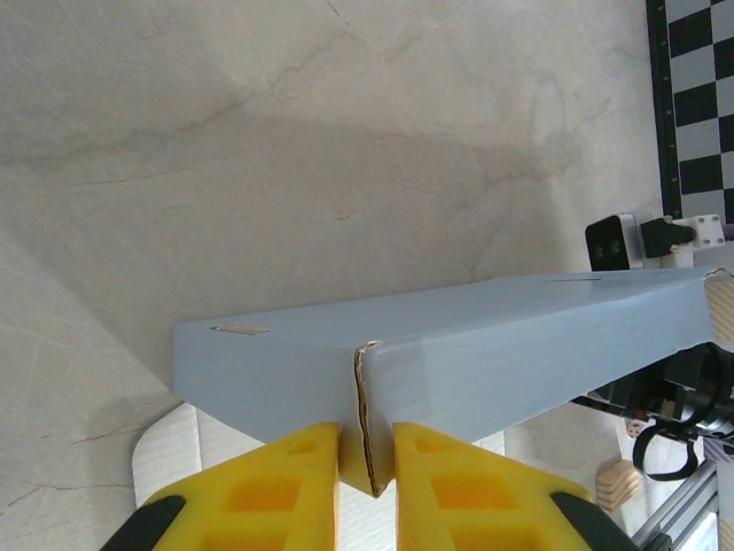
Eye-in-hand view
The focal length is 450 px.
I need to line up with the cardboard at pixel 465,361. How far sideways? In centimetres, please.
right by 2.3

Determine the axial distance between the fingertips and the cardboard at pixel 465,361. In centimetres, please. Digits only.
1.7

